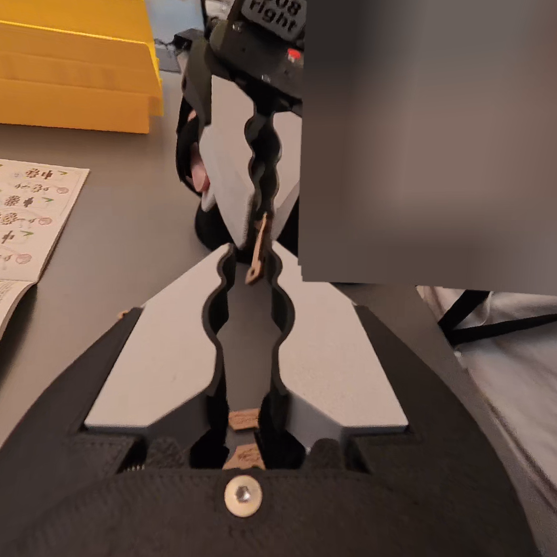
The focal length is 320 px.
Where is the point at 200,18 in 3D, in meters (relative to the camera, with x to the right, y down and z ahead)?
(-0.247, -0.794, 0.936)

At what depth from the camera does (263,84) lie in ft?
0.625

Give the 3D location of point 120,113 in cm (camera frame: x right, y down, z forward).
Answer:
(-19.0, -19.6, 35.6)

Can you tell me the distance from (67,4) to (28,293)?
44.3 centimetres

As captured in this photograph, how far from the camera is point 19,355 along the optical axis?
186 mm

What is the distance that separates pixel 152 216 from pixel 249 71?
6.48 inches

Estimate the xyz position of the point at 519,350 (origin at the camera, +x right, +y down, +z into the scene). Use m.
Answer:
(0.172, 0.051, 0.250)

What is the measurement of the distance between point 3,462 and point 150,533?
33 millimetres

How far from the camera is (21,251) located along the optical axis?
229mm

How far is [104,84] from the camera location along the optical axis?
32.8 centimetres

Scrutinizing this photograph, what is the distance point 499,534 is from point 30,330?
246 millimetres

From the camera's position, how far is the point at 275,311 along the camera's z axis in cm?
11.0

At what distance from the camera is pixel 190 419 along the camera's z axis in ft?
0.225

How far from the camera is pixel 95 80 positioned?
32.1cm

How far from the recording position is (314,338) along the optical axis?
86 millimetres

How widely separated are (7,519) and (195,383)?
0.037 meters

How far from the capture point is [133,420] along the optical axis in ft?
0.207

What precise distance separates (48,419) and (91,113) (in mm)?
401
